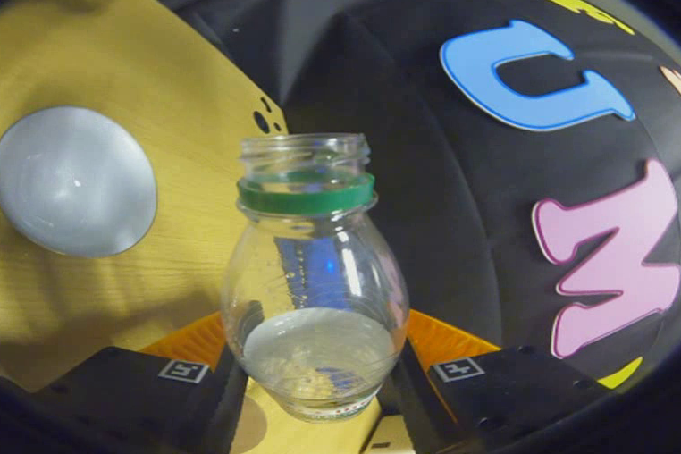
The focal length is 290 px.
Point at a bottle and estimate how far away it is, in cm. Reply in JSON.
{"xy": [313, 296], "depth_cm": 8.4}
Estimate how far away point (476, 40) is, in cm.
42.3
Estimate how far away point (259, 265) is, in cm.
8.7
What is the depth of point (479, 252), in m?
0.429
